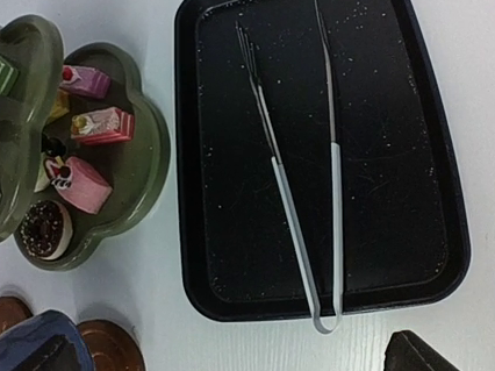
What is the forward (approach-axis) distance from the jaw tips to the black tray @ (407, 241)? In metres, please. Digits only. 0.177
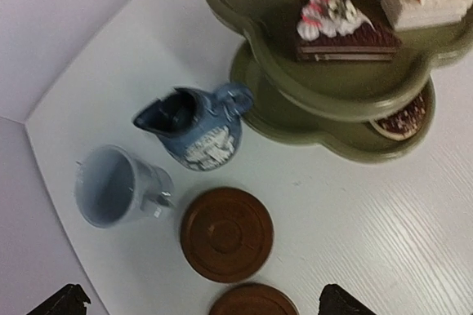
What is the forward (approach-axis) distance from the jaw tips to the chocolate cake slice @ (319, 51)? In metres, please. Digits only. 0.124
